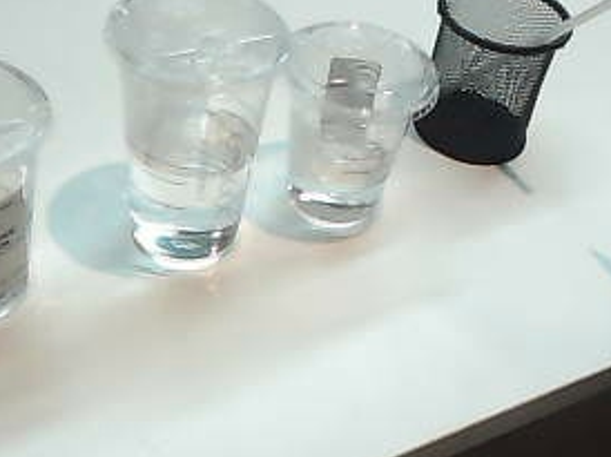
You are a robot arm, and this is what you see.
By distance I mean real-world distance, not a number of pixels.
Now find how far the spot at [137, 192] is from the spot at [569, 290]. 0.277 m
I need to know: is the spot at [293, 21] nearer the camera than the spot at [569, 290] is? (Y/N) N
Please report the distance between the lens and the spot at [137, 192]. 0.579 m
Give the depth of the spot at [469, 270] relative to the camera. 0.641 m
What's the distance between the spot at [469, 270] and the spot at [275, 364]? 0.153 m
I want to know how far the spot at [123, 442] is from the spot at [255, 282]. 0.137 m
From this vantage point, how far off is the spot at [255, 282]? 0.605 m
What's the distance to the spot at [275, 364] from the camera position? 0.562 m
